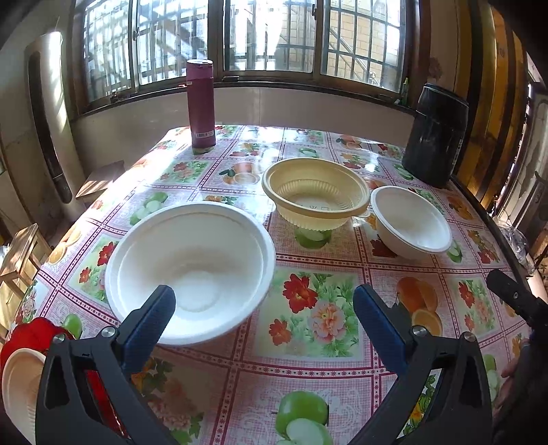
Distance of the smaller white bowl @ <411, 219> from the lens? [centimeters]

~26 cm.

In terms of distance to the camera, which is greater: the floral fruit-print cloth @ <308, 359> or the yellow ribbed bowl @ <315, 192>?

The yellow ribbed bowl.

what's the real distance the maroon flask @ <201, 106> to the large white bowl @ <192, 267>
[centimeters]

~38 cm.

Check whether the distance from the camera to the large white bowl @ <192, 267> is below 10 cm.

No.

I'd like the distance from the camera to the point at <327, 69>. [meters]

~1.04 m.

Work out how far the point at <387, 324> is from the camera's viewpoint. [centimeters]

~7 cm.

